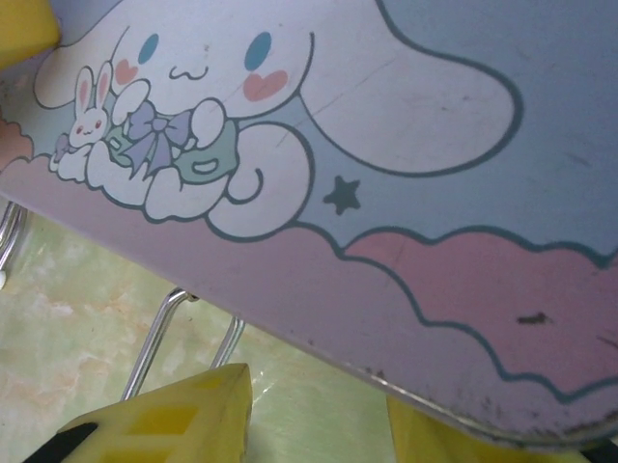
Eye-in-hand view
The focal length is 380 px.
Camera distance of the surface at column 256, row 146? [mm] 68
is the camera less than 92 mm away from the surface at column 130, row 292 no
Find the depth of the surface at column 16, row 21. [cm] 9.5
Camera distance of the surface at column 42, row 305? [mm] 200
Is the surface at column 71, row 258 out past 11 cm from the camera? yes
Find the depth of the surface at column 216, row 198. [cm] 6.9
